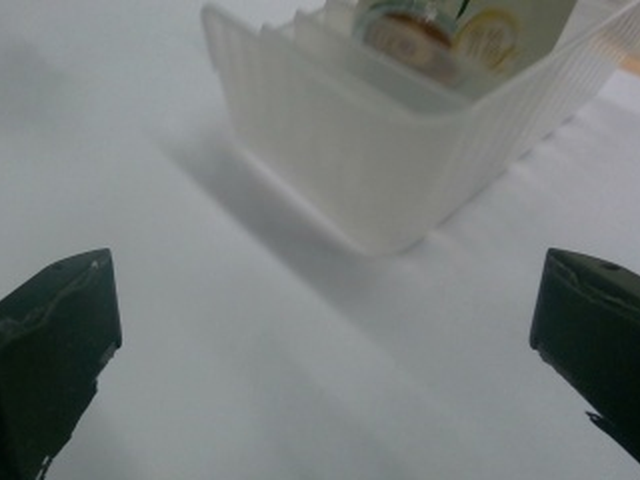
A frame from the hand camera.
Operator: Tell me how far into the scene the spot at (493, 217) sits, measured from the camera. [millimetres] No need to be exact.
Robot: approximately 240 millimeters
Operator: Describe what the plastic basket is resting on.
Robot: The plastic basket is resting on a pale, whitish surface.
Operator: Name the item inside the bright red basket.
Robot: The basket is whitish, not red.
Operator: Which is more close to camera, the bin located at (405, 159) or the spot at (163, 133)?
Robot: the bin located at (405, 159)
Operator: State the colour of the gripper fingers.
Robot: Very dark, nearly black.
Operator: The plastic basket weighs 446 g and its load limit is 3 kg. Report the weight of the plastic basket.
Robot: The plastic basket weighs 446 g.
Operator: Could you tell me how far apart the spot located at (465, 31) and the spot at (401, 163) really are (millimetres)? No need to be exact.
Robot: approximately 88 millimeters
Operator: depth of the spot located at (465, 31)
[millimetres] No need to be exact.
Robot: approximately 215 millimeters
